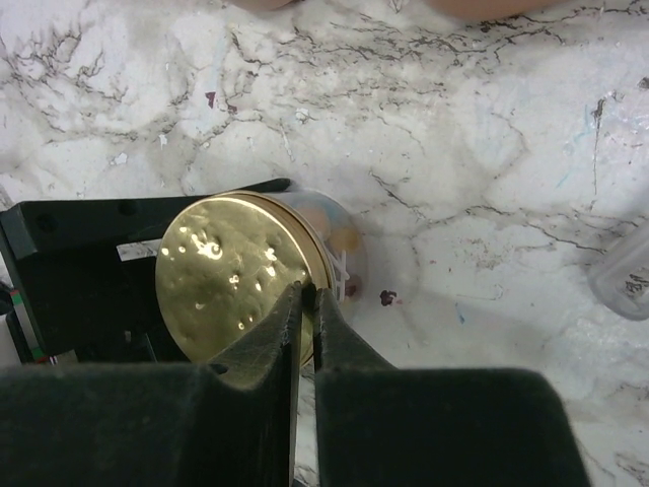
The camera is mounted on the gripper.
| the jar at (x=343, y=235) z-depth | 7.6 in |
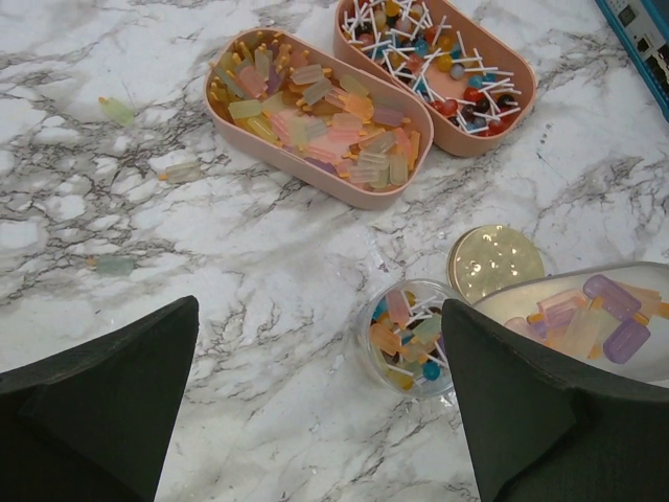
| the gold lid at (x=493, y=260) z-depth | 14.0 in |
